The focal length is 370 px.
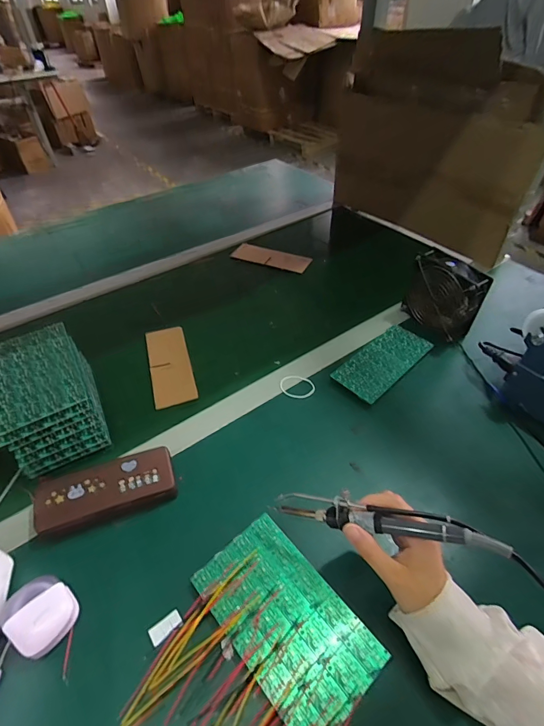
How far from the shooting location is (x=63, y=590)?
36.9 cm

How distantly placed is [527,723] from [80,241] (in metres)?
1.09

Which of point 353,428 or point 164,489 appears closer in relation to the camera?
point 164,489

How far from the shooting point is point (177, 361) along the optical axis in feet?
2.08

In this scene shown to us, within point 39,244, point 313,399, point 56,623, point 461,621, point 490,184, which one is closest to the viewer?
point 461,621

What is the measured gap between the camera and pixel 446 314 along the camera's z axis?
0.62 meters

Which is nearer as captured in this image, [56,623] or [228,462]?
[56,623]

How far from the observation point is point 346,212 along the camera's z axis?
3.430ft

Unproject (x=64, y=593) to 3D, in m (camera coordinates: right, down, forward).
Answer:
(-0.205, 0.227, 0.368)

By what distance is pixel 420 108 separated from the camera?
29.88 inches

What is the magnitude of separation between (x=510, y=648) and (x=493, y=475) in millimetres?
217

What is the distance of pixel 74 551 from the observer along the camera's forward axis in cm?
41.6

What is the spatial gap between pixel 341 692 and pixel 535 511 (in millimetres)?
300

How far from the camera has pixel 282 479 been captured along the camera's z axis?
18.41 inches

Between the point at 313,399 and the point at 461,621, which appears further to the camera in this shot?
the point at 313,399

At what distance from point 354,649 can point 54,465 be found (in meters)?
0.41

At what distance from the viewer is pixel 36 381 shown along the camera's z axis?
0.48 meters

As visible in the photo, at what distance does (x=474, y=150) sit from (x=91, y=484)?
0.84 metres

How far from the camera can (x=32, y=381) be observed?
0.48m

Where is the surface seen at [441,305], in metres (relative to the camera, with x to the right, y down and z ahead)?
(0.280, -0.095, 0.616)

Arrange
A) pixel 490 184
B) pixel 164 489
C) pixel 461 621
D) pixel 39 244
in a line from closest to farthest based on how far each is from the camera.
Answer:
pixel 461 621, pixel 164 489, pixel 490 184, pixel 39 244

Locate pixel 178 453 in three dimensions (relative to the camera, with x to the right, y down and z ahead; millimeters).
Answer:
(-122, 118, 486)

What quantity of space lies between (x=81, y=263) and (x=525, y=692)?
1.02 metres
